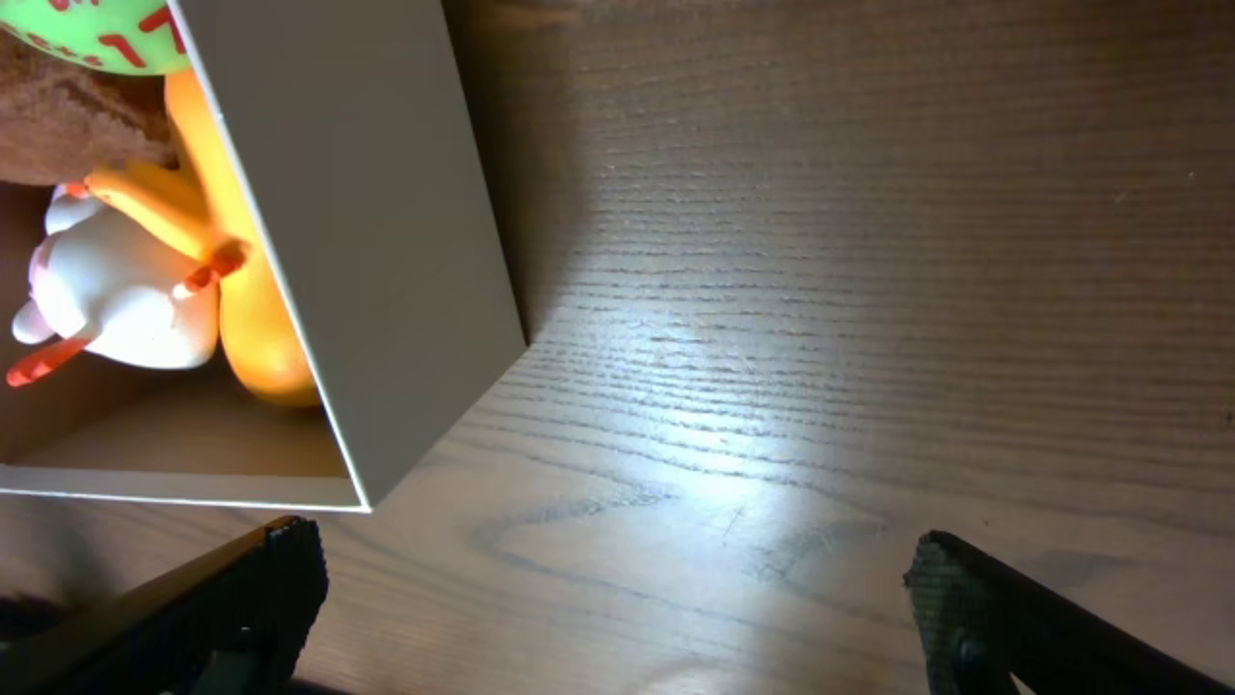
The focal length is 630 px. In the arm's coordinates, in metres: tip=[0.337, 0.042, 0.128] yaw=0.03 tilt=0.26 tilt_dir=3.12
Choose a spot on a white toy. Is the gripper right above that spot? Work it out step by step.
White toy: at (109, 271)
Where the gripper would land: (719, 287)
Gap right in the picture ≈ -0.177 m
Gap up in the picture ≈ 0.014 m
Picture right, in the arm's axes = (cos(yaw), sin(yaw)) = (cos(0.03), sin(0.03)) = (1.000, 0.030)
Picture up, in the arm's axes = (-sin(yaw), cos(yaw)) = (-0.030, 1.000)
Move = gap right × picture right + gap up × picture up = -0.177 × (1.000, 0.030) + 0.014 × (-0.030, 1.000) = (-0.177, 0.009) m
New position = tip + move = (0.337, 0.042) + (-0.177, 0.009) = (0.160, 0.051) m
Distance to move = √((-0.177)² + 0.009²) = 0.177 m
Lined up (within 0.02 m)? 0.177 ≥ 0.02, so no
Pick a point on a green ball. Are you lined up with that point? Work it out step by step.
Green ball: at (112, 35)
Where the gripper would land: (719, 287)
Gap right in the picture ≈ -0.131 m
Gap up in the picture ≈ 0.078 m
Picture right, in the arm's axes = (cos(yaw), sin(yaw)) = (cos(0.03), sin(0.03)) = (1.000, 0.030)
Picture up, in the arm's axes = (-sin(yaw), cos(yaw)) = (-0.030, 1.000)
Move = gap right × picture right + gap up × picture up = -0.131 × (1.000, 0.030) + 0.078 × (-0.030, 1.000) = (-0.133, 0.074) m
New position = tip + move = (0.337, 0.042) + (-0.133, 0.074) = (0.204, 0.116) m
Distance to move = √((-0.133)² + 0.074²) = 0.152 m
Lined up (within 0.02 m)? 0.152 ≥ 0.02, so no
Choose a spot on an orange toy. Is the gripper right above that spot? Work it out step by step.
Orange toy: at (186, 203)
Where the gripper would land: (719, 287)
Gap right in the picture ≈ -0.152 m
Gap up in the picture ≈ 0.035 m
Picture right, in the arm's axes = (cos(yaw), sin(yaw)) = (cos(0.03), sin(0.03)) = (1.000, 0.030)
Picture up, in the arm's axes = (-sin(yaw), cos(yaw)) = (-0.030, 1.000)
Move = gap right × picture right + gap up × picture up = -0.152 × (1.000, 0.030) + 0.035 × (-0.030, 1.000) = (-0.153, 0.030) m
New position = tip + move = (0.337, 0.042) + (-0.153, 0.030) = (0.184, 0.072) m
Distance to move = √((-0.153)² + 0.030²) = 0.156 m
Lined up (within 0.02 m)? 0.156 ≥ 0.02, so no
